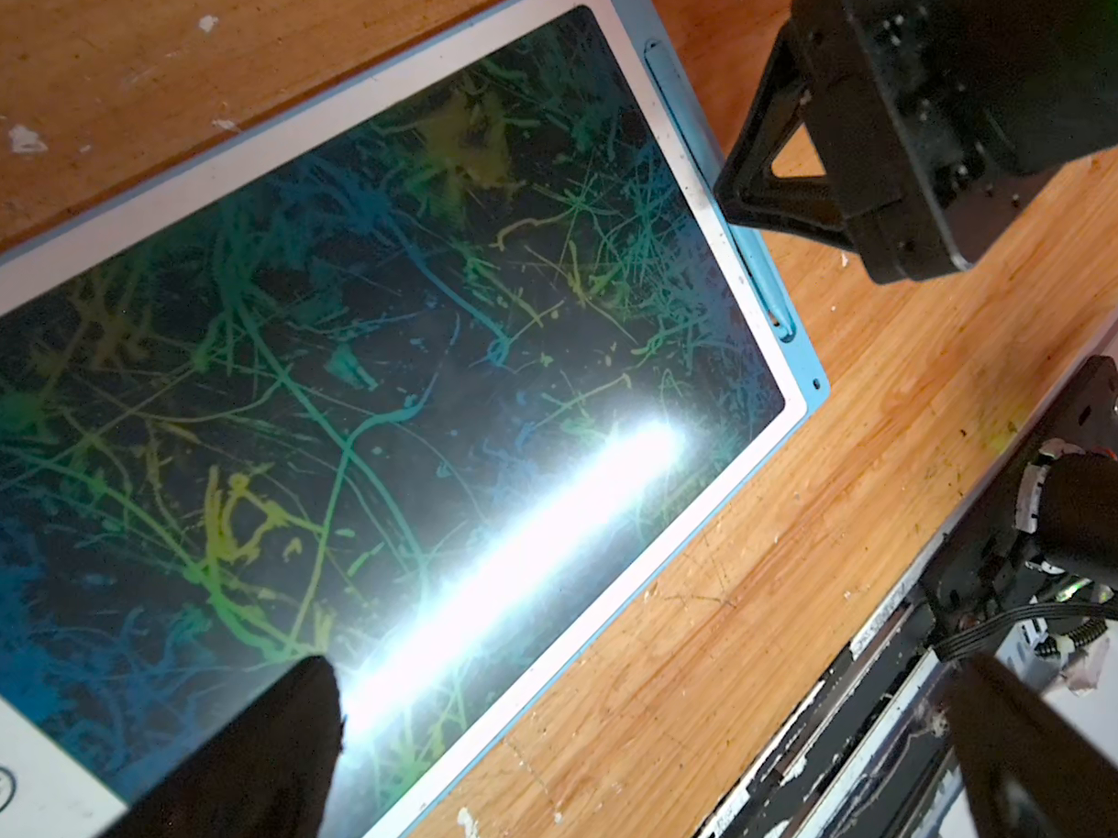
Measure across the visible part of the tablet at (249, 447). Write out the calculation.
Real size ≈ 19.3 cm
Edge pixels: (121, 196), (430, 803)
Size in pixels = √((430 − 121)² + (803 − 196)²) = 681 px
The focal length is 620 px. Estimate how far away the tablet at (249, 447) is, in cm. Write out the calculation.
Depth = focal length × real size ÷ size in pixels = 620 × 19.3 ÷ 681 = 17.6 cm
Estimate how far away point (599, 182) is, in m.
0.221
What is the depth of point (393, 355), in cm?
19.0
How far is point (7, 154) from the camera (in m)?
0.149
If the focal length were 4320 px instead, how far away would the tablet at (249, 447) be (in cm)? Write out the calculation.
Depth = focal length × real size ÷ size in pixels = 4320 × 19.3 ÷ 681 = 122.4 cm
